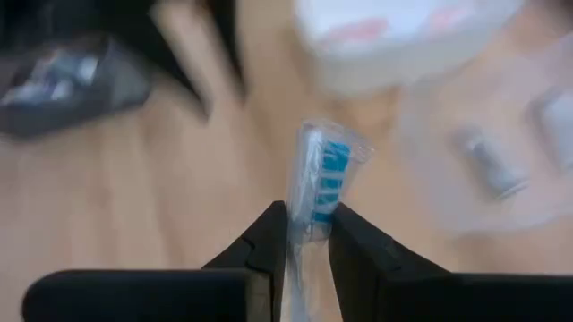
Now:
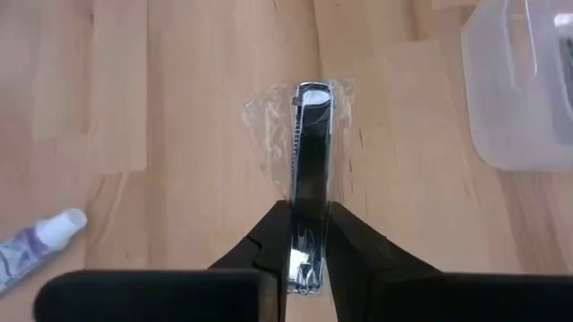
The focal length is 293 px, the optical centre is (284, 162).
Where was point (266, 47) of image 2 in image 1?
[253, 184]
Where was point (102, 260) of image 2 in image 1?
out of view
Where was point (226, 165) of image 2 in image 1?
hidden
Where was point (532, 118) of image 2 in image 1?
[467, 186]
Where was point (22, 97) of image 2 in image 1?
hidden
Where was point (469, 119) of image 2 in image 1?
[423, 200]
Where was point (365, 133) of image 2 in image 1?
hidden
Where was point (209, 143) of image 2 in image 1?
hidden
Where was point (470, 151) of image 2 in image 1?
[432, 225]
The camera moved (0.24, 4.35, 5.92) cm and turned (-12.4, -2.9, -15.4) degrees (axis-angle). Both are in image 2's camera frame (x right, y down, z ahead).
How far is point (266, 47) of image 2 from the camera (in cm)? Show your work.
Match in image 1: (253, 184)
Lens distortion: small
With the camera's turn undone = (253, 184) rotated by (12.4, 2.9, 15.4) degrees = (271, 114)
Shift in y = 114 - 47 = 67 px
Pixels from centre = 114 - 162 = -48 px
Depth = (focal length * move down - pixels from centre * move ahead) / shift = (293 * 4.35 - (-48) * 5.92) / 67 = (1274.55 - (-284.16)) / 67 = 1558.71 / 67 = 23.3 cm
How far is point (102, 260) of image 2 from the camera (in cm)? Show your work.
Match in image 1: out of view, so can't triangulate
Depth by eye: about 20.4 cm
